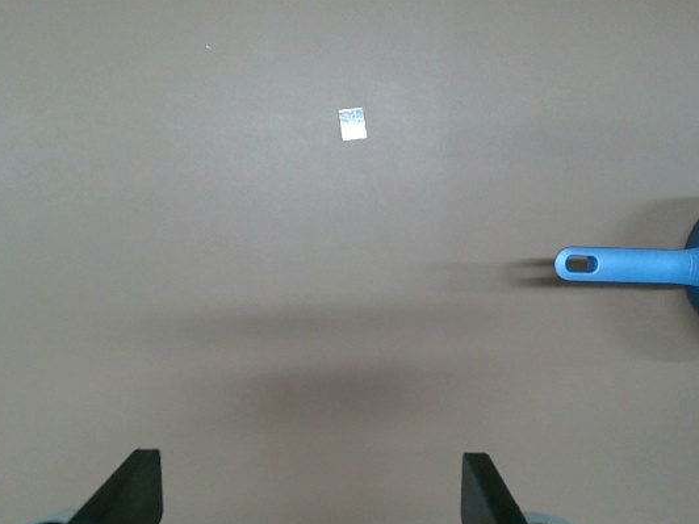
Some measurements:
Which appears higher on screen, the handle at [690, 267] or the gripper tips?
The handle at [690, 267].
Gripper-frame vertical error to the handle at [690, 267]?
3.8 cm up.
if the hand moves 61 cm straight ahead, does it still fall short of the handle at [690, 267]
No.
